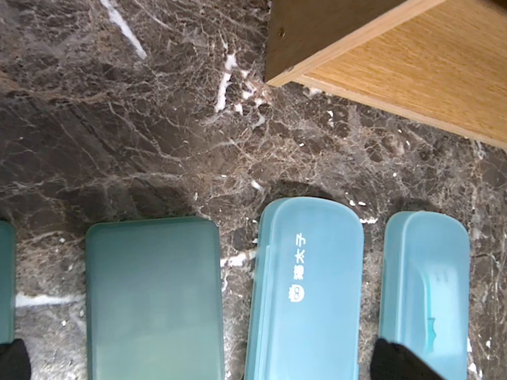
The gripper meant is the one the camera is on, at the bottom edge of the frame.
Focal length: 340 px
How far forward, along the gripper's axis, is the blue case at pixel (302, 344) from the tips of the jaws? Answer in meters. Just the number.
0.08
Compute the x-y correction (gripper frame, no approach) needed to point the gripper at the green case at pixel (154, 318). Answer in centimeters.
3 to the left / 5 down
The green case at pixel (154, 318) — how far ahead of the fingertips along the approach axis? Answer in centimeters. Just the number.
6
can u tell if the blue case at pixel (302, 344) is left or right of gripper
right
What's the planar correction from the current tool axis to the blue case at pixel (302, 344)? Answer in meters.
0.06 to the right / 0.09 down
